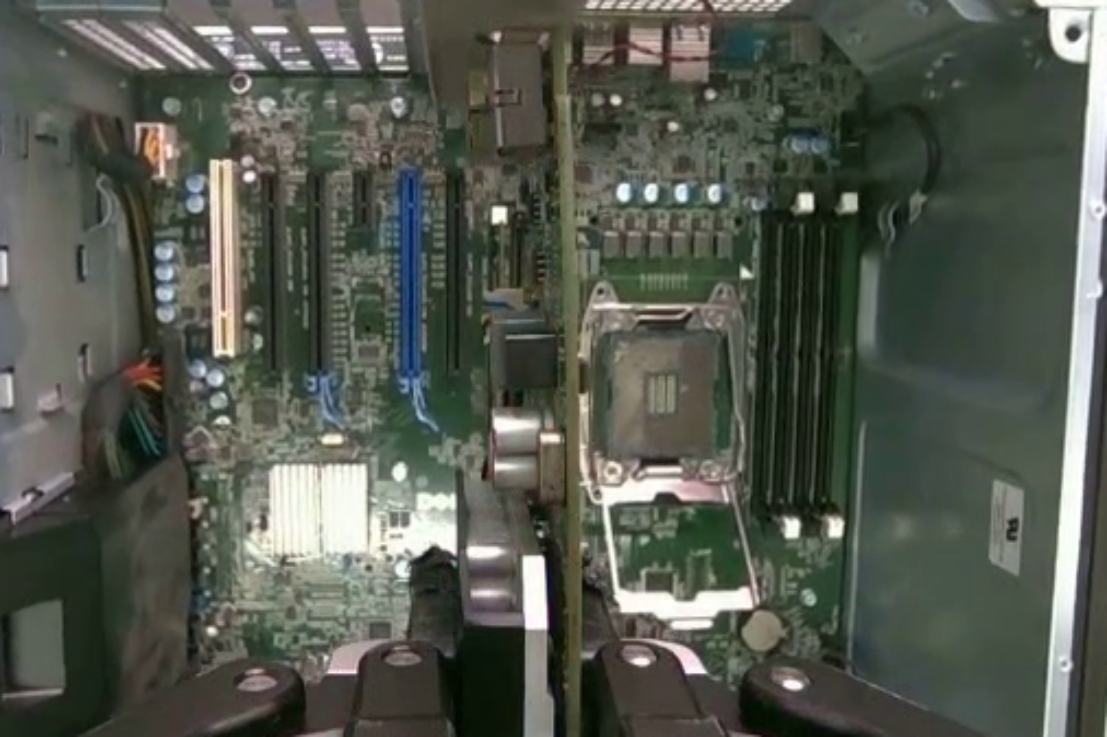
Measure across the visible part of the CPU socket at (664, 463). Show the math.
True span ≈ 13.8 cm
Edge pixels: (658, 304), (672, 623)
Span in pixels = √((672 - 658)² + (623 - 304)²) = 319 px
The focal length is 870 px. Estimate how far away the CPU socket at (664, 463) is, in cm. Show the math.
Depth = focal length × true span / span in pixels = 870 × 13.8 / 319 = 37.6 cm
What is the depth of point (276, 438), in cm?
39.3
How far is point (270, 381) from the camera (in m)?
0.391
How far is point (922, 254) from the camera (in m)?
0.348
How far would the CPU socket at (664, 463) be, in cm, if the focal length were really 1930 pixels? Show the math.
Depth = focal length × true span / span in pixels = 1930 × 13.8 / 319 = 83.5 cm
